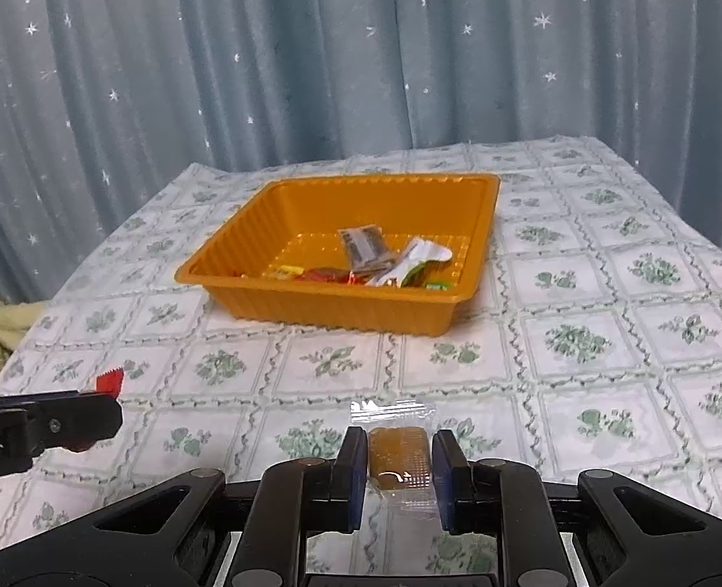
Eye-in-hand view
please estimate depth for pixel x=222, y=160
about 92.2 centimetres
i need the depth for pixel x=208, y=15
about 77.2 centimetres
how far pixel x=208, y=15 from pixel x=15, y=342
about 92.1 centimetres
